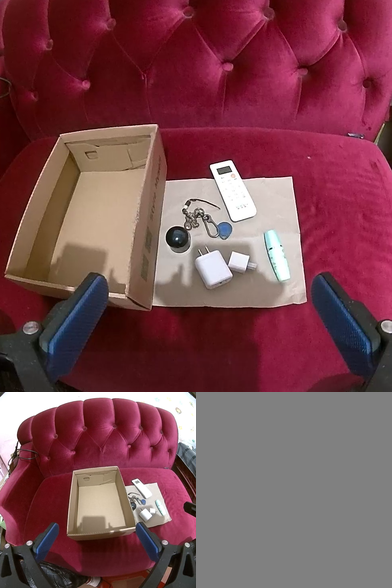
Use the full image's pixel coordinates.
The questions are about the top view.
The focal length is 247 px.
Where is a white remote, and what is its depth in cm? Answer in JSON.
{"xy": [233, 191], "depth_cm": 44.7}
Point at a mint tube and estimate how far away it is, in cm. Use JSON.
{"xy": [276, 260], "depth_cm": 38.2}
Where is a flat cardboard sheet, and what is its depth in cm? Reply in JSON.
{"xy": [276, 202], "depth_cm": 45.0}
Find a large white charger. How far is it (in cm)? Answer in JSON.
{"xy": [211, 270], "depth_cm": 36.5}
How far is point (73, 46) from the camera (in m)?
0.448
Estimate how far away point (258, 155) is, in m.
0.524
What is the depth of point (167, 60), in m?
0.477
